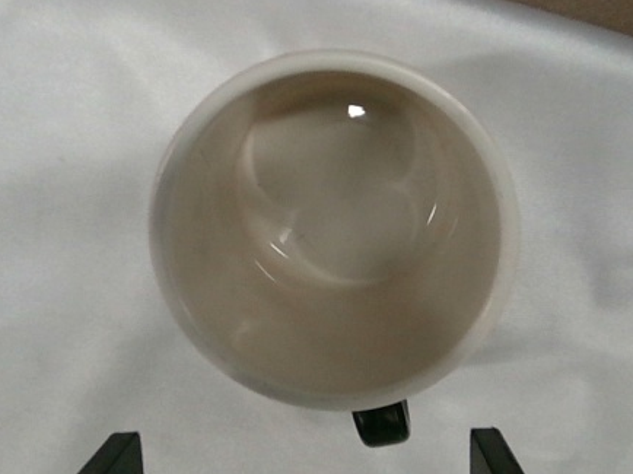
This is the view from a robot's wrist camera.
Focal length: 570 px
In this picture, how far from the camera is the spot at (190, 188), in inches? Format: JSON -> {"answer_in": 8.0}
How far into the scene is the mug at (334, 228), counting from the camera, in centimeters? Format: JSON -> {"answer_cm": 23.2}
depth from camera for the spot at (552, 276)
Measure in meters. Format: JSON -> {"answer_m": 0.229}
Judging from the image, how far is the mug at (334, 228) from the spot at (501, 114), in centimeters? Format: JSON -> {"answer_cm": 7.9}
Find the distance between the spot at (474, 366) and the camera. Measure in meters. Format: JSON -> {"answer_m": 0.244}
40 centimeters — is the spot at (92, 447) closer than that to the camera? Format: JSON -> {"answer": true}
